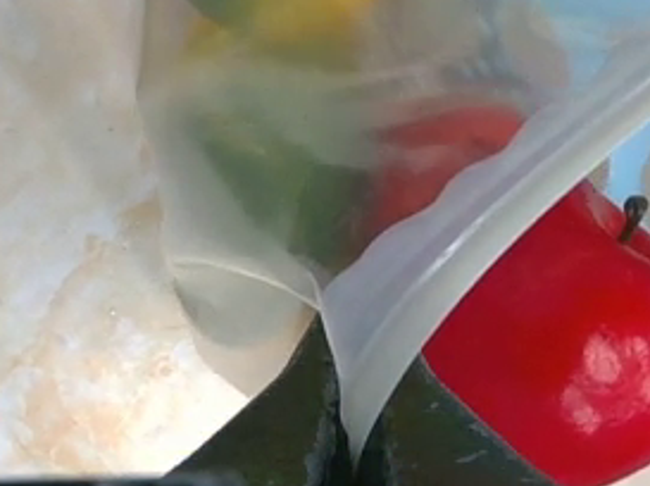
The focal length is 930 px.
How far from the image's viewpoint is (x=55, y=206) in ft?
1.08

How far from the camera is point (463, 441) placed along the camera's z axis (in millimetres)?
93

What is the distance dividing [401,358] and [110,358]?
241mm

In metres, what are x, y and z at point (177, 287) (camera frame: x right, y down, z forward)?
(-0.053, 0.016, 0.342)

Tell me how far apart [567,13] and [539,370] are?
0.25m

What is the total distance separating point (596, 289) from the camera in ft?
0.55

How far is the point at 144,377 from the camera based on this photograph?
0.34 metres

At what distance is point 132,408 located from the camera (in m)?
0.34

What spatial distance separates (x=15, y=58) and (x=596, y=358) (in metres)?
0.24

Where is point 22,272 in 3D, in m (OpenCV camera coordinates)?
(-0.105, 0.010, 0.328)

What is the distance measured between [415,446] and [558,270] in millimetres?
84

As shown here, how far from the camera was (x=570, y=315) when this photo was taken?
0.17 meters

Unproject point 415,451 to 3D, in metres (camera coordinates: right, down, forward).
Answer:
(0.009, 0.020, 0.091)

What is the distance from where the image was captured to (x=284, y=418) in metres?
0.10

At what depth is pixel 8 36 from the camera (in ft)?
1.05

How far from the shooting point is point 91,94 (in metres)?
0.33
